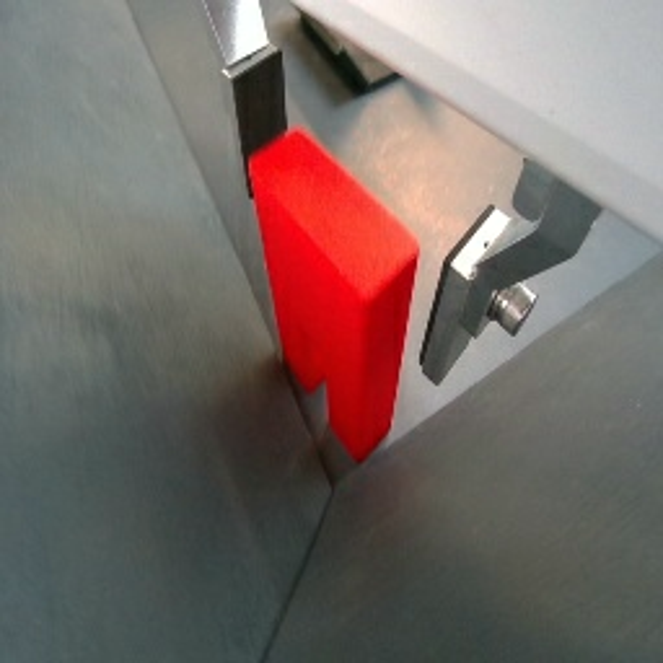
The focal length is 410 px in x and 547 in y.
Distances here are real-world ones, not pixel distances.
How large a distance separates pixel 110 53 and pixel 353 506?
0.308 m

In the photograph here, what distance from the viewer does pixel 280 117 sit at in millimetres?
157

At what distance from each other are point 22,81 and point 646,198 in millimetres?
269

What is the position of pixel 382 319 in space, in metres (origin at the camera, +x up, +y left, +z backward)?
(0.003, -0.018, -0.127)

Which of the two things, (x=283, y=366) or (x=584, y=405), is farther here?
(x=283, y=366)

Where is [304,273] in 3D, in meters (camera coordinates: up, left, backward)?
(0.015, 0.007, -0.141)

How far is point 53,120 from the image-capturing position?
8.17 inches

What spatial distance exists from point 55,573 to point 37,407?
0.040 metres

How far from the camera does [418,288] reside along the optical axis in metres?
0.242

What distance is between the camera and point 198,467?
0.145 metres

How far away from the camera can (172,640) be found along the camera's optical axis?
0.358 feet

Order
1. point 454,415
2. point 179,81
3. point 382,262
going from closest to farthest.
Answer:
1. point 382,262
2. point 454,415
3. point 179,81

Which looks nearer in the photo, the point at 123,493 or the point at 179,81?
the point at 123,493

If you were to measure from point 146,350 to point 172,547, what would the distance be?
0.062 metres

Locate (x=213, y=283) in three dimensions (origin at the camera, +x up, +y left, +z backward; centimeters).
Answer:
(1.9, 5.9, -21.5)

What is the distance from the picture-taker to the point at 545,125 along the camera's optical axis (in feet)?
0.207

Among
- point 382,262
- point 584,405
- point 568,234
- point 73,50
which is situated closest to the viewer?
point 568,234

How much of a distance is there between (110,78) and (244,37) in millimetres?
192

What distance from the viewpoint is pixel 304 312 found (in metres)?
0.159

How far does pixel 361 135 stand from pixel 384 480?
0.691ft

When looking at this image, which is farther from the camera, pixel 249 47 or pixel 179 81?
pixel 179 81

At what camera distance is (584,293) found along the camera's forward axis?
0.769 feet

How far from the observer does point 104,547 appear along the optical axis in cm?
11.1
